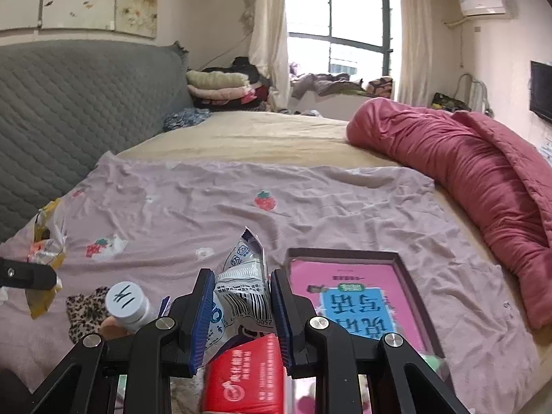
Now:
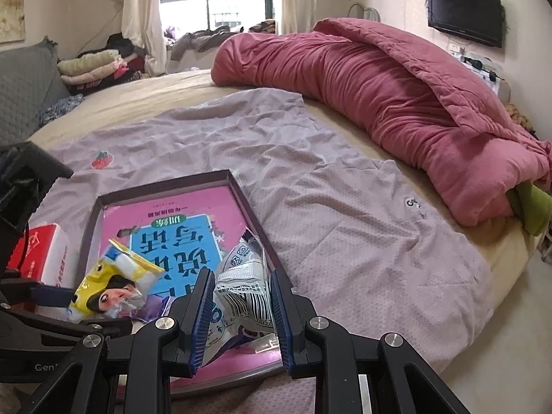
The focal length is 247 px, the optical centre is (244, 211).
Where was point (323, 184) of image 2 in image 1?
[456, 280]
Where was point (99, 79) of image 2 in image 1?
[226, 99]
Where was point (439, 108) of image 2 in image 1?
[539, 226]
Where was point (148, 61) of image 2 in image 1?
[272, 93]
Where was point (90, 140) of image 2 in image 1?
[245, 172]
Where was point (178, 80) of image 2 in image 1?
[310, 125]
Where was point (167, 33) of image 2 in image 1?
[290, 68]
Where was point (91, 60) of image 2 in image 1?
[221, 79]
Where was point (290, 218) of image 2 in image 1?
[436, 304]
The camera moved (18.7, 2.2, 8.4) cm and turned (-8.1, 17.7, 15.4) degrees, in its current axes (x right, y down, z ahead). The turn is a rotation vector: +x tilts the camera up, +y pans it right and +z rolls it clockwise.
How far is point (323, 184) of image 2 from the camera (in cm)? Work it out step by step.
Same point in image 1: (456, 280)
Lens distortion: too large to triangulate
Depth ≈ 37.3 cm
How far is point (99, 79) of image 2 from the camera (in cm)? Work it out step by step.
Same point in image 1: (226, 99)
Lens distortion: too large to triangulate
Depth ≈ 148.5 cm
